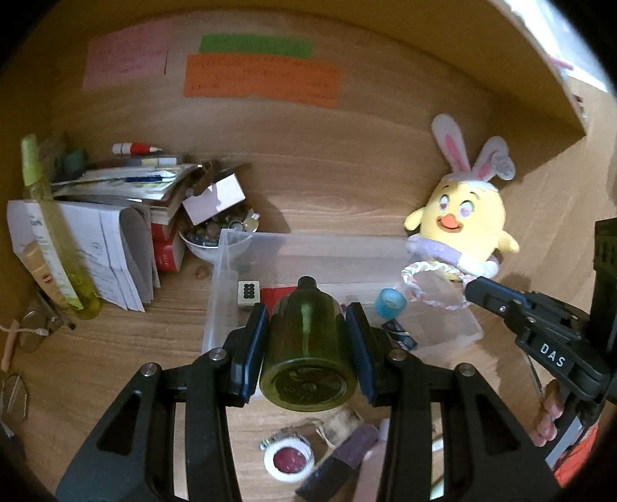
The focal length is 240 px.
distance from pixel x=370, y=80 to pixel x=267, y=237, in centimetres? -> 26.2
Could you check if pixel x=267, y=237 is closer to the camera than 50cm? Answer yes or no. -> yes
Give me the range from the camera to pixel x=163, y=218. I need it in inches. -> 8.8
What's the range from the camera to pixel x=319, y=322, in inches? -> 3.8
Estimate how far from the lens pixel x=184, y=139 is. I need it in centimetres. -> 26.7
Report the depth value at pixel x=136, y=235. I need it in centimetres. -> 19.2
